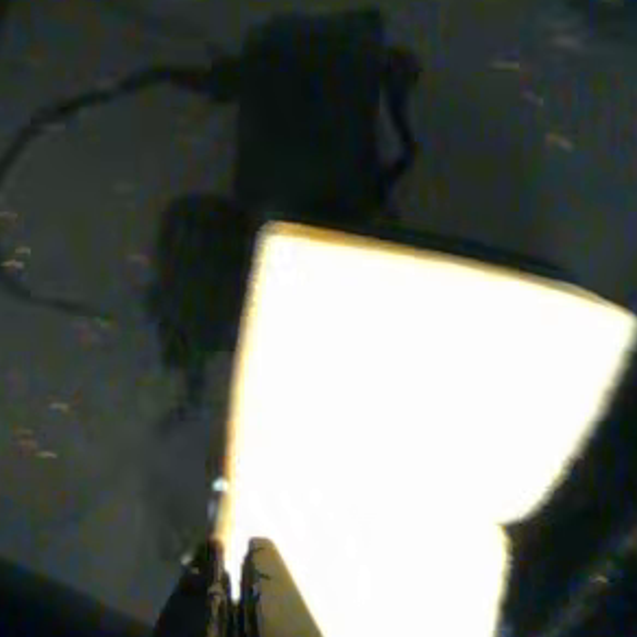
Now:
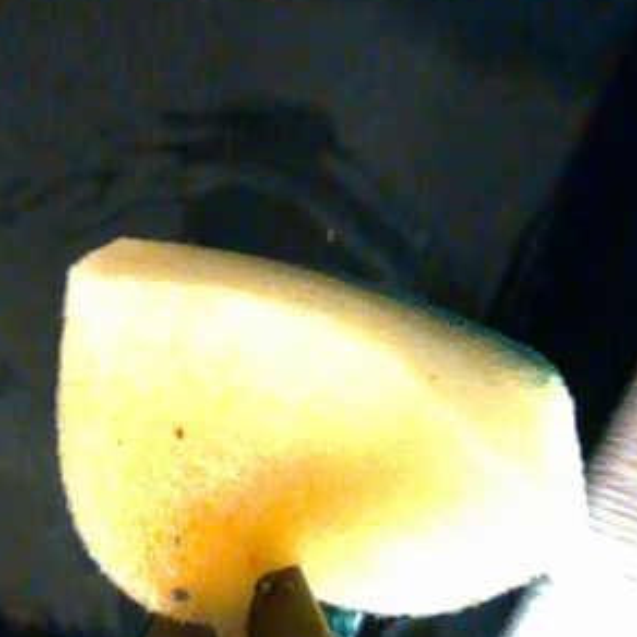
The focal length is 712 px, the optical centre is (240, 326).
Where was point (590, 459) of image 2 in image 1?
out of view
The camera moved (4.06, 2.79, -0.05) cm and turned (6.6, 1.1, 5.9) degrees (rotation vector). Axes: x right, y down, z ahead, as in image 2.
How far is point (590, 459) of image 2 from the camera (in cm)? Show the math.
Same point in image 1: out of view, so can't triangulate
Depth by eye ≈ 15.1 cm
